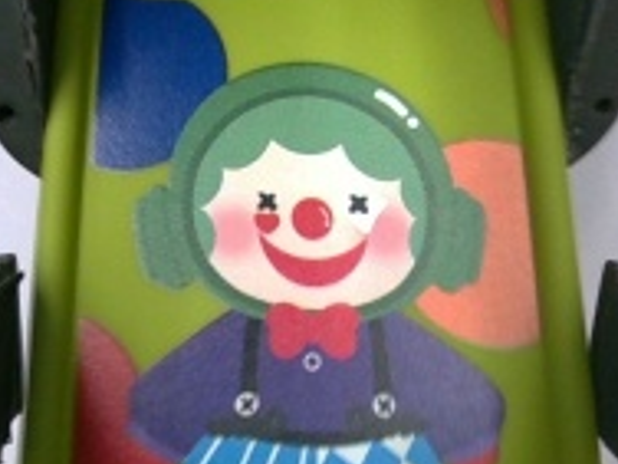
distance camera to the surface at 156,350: 8.2 cm.
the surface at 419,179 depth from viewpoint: 9.2 cm.
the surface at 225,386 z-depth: 8.2 cm.
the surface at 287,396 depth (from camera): 8.2 cm.
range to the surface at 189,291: 8.5 cm.
